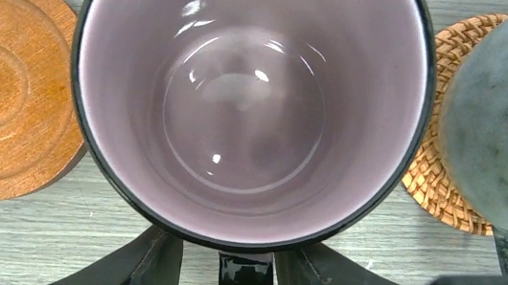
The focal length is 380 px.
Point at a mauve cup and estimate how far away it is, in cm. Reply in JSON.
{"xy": [253, 77], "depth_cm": 14.5}
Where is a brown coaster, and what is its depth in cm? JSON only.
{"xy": [6, 137], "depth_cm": 17.6}
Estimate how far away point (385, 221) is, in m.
0.188
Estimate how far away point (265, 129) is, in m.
0.146
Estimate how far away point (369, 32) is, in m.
0.105
